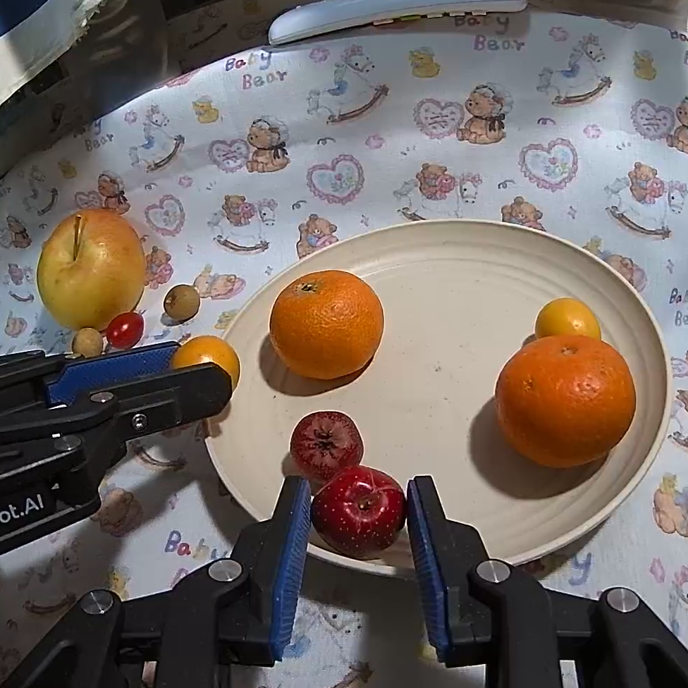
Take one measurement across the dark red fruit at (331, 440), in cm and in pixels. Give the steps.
Actual size ≈ 2.5 cm
Opposite edges: (295, 462), (356, 426)
Size in the image = sqrt((356 - 295)^2 + (462 - 426)^2) = 71 px
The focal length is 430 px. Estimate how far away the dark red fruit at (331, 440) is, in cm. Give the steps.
Distance from the camera = focal length * actual size / size in the image = 430 * 2.5 / 71 = 15.1 cm
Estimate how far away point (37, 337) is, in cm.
31.8
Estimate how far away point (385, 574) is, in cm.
10.9
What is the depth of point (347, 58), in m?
0.188
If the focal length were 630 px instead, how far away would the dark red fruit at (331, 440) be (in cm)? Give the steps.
Distance from the camera = focal length * actual size / size in the image = 630 * 2.5 / 71 = 22.2 cm
